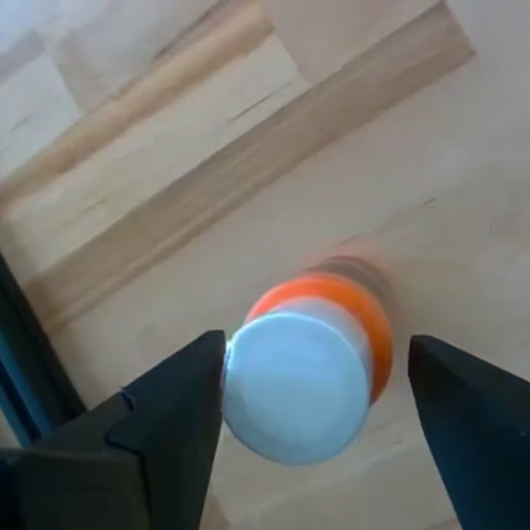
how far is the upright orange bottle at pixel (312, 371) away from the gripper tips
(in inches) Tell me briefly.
From the fingertips, the distance to the upright orange bottle at pixel (312, 371) comes to 1.1in.
